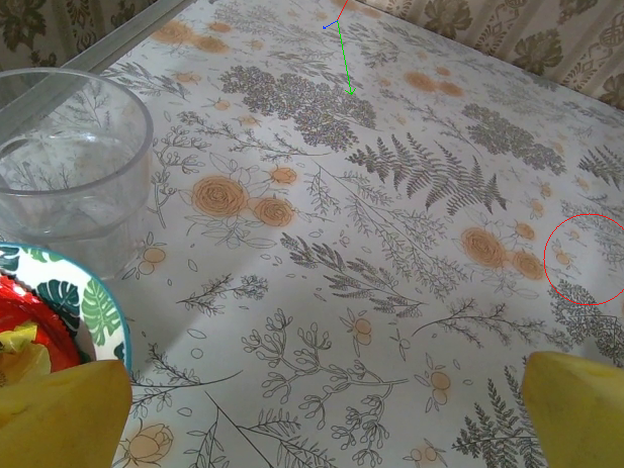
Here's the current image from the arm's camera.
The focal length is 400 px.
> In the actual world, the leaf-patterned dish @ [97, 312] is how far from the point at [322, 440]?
129 millimetres
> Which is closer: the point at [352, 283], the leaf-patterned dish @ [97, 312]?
The leaf-patterned dish @ [97, 312]
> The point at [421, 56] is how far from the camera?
507 millimetres
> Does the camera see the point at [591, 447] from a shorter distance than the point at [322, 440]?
Yes
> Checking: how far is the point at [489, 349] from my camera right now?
267 millimetres
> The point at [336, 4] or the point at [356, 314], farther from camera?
The point at [336, 4]
